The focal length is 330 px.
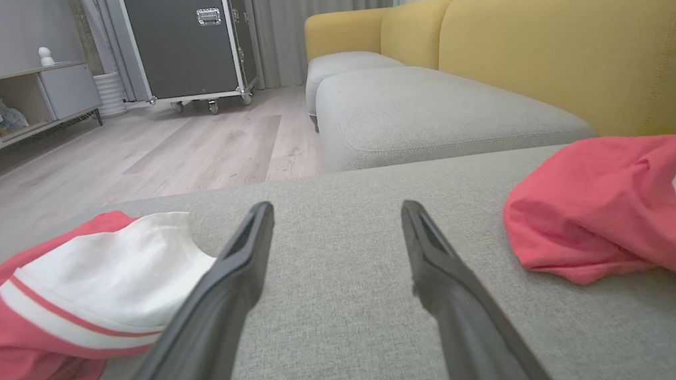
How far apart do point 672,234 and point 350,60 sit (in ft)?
6.74

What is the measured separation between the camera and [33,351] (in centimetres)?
16.2

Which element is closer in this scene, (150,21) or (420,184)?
(420,184)

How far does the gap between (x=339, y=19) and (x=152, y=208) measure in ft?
8.63

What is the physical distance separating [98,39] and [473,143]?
12.246 ft

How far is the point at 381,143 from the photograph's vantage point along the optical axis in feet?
2.19

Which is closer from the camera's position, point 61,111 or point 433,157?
point 433,157

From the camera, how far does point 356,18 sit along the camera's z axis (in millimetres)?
2607

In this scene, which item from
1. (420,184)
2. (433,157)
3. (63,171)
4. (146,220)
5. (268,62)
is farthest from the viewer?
(268,62)

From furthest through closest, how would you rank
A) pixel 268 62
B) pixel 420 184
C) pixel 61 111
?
pixel 268 62 → pixel 61 111 → pixel 420 184

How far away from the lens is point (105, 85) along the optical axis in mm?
2652

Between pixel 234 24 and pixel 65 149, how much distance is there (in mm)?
1430

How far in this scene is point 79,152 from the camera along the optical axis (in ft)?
6.44

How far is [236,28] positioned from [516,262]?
273.4cm

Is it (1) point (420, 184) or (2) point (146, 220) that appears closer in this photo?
(2) point (146, 220)

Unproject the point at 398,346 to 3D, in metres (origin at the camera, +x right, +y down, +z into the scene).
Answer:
(0.038, 0.097, 0.203)

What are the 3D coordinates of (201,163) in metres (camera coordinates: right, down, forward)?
(-0.683, -0.134, 1.629)

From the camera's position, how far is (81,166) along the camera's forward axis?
1714 millimetres

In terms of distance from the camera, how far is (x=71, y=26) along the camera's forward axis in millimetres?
2712

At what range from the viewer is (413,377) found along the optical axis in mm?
186

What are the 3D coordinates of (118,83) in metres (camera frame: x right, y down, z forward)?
(-1.921, -0.930, 2.781)

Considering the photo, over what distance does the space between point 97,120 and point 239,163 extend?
1.98 m

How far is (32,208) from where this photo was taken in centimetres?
131.0
